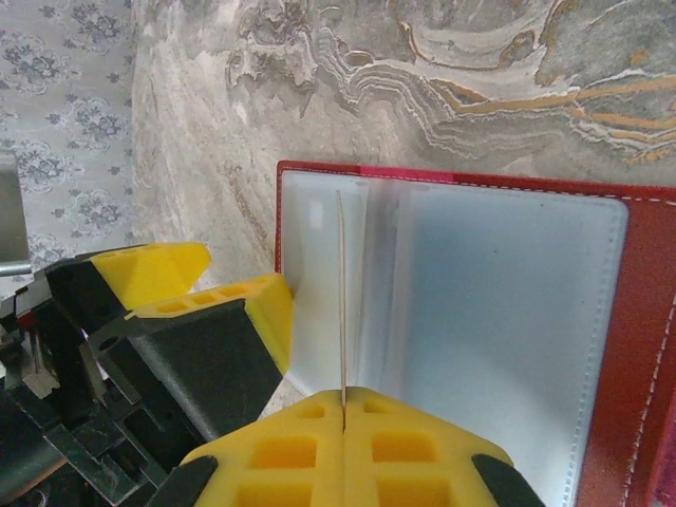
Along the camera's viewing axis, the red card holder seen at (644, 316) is 0.082 metres out.
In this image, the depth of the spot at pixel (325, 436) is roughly 0.070 metres.
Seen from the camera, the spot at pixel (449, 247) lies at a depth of 0.121 metres.
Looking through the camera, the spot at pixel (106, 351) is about 0.122 metres away.
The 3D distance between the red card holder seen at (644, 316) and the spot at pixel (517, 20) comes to 0.076 metres.
